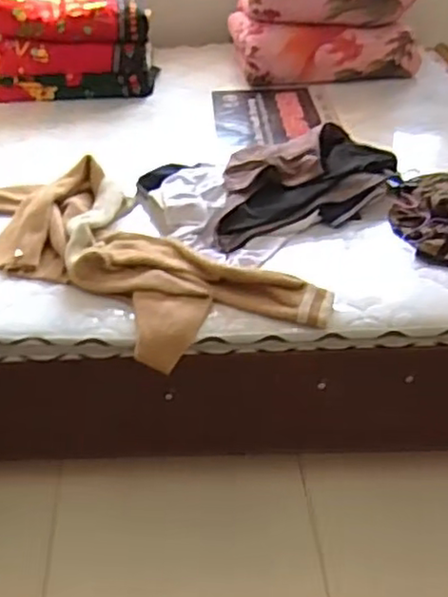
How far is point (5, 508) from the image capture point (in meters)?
1.40

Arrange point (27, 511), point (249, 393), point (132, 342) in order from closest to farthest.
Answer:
point (132, 342) → point (27, 511) → point (249, 393)

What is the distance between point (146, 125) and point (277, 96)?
0.42 m

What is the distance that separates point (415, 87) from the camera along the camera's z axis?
2.08m

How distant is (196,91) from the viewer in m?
2.10

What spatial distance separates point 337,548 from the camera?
137.4cm

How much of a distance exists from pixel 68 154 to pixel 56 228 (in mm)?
483

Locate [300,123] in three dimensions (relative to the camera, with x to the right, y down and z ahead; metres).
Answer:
(0.205, -0.485, 1.911)

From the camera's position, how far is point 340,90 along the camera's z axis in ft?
7.01

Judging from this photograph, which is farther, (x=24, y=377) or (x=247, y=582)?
(x=24, y=377)

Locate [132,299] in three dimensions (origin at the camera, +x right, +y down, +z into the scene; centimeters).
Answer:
(-18.7, 0.6, 129.9)

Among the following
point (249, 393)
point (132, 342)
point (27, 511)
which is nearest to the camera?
point (132, 342)

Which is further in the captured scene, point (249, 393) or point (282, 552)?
point (249, 393)

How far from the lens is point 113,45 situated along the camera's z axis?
78.91 inches

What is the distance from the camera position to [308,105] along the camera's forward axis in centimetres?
197.2

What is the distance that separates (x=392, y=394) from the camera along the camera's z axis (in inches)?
56.35

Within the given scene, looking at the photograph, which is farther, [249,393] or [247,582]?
[249,393]

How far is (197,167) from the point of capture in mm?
1600

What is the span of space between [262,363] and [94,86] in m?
1.10

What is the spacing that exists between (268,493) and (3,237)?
844 millimetres

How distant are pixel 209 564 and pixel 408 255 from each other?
2.526ft

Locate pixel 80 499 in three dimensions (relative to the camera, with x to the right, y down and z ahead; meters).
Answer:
(-0.333, 0.468, 1.440)

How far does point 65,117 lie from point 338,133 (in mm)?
840
